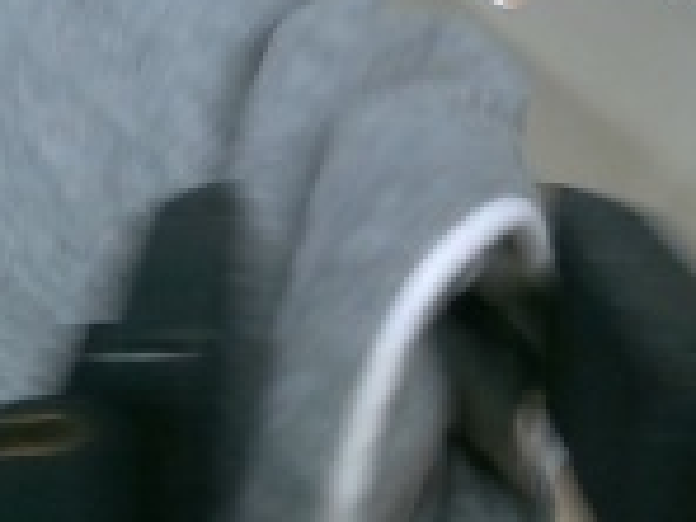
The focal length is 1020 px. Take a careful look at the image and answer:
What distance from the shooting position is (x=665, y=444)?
0.072 meters

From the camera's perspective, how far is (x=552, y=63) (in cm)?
21.3

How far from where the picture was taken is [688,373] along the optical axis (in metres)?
0.072

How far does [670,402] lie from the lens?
72mm

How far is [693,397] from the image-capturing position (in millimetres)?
72

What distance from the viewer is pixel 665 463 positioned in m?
0.072

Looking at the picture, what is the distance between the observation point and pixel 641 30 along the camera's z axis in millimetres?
188
